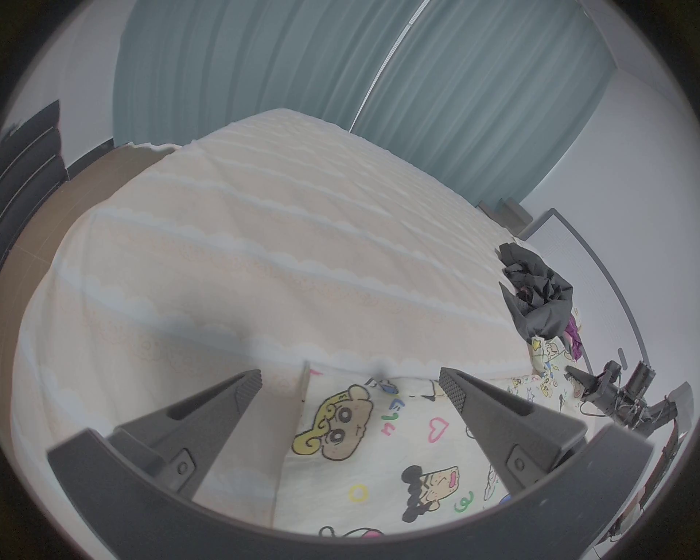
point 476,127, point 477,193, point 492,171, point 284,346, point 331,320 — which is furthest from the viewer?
point 477,193

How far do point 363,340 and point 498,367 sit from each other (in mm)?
203

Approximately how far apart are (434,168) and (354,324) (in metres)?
1.413

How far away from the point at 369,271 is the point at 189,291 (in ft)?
0.514

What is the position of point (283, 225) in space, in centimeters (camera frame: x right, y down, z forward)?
(-6.6, -5.4, 17.9)

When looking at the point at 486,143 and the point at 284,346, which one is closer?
the point at 284,346

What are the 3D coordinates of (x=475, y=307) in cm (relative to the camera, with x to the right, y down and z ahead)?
(19.1, 4.2, 25.0)

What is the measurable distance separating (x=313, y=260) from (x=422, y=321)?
0.402 feet

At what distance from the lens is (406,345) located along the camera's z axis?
15.4 cm

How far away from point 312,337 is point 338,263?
3.11 inches

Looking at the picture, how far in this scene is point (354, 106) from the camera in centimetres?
81.0

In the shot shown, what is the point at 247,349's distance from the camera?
0.102 m

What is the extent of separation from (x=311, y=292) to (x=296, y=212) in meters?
0.106

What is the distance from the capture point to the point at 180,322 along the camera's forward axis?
0.298 feet

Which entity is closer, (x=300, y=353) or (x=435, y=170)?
(x=300, y=353)

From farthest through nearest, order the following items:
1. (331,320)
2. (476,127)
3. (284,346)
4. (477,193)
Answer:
1. (477,193)
2. (476,127)
3. (331,320)
4. (284,346)

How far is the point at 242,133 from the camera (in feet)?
0.981

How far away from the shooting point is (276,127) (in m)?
0.401

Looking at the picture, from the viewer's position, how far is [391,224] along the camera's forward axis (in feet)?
0.922

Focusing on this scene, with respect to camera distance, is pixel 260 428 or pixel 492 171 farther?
pixel 492 171

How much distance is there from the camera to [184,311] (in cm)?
9.5

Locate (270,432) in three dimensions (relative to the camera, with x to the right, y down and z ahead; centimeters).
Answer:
(-4.2, 8.2, 7.9)

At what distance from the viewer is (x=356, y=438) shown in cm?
9.1
